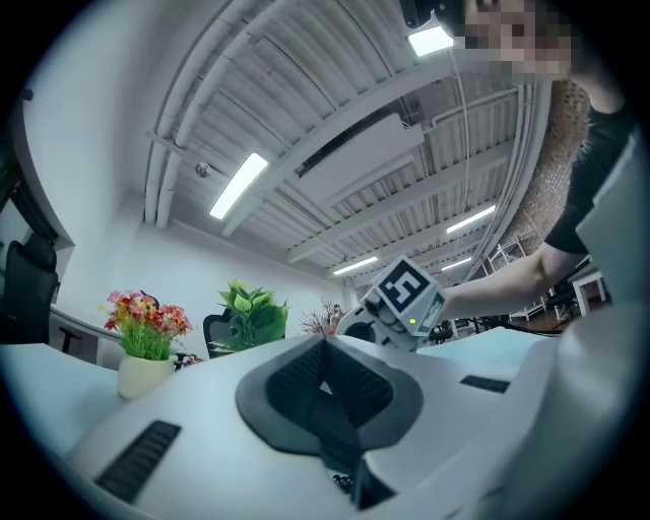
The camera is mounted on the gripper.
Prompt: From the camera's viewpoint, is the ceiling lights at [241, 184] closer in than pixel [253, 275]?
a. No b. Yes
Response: b

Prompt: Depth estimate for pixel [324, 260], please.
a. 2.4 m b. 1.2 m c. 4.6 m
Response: c

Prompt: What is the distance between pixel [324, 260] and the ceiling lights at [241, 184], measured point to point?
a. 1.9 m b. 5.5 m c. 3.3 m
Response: c

